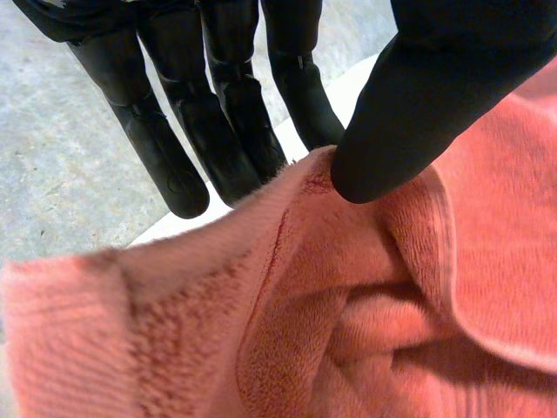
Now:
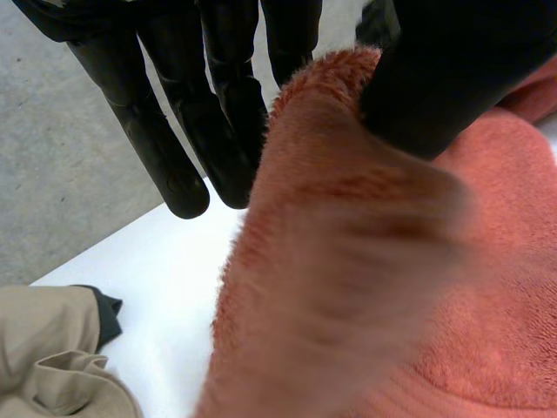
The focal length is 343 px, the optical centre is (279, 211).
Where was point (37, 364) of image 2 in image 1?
out of view
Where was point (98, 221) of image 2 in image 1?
[86, 252]
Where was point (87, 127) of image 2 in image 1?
[62, 147]
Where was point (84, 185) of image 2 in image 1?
[66, 213]
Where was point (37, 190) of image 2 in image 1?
[11, 225]
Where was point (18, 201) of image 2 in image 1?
out of view
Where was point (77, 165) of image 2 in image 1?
[54, 192]
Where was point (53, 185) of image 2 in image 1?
[29, 218]
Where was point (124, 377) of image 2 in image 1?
out of view
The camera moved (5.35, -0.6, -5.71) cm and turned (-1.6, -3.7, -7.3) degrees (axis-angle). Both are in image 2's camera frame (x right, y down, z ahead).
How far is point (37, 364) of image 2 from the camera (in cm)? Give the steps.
Match in image 1: out of view, so can't triangulate
Depth ≈ 26.1 cm
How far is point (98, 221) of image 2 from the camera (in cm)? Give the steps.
Match in image 1: (86, 252)
Lens distortion: small
Without the rotation = (86, 252) rotated by (1.6, 3.7, 7.3) degrees = (112, 219)
Shift in x = 112 - 98 = 14 px
Pixels from centre = 112 - 279 = -167 px
Depth = (focal length × move right - pixels from centre × move ahead) / shift = (343 × 5.35 - (-167) × (-5.71)) / 14 = (1835.05 - 953.57) / 14 = 881.48 / 14 = 63.0 cm
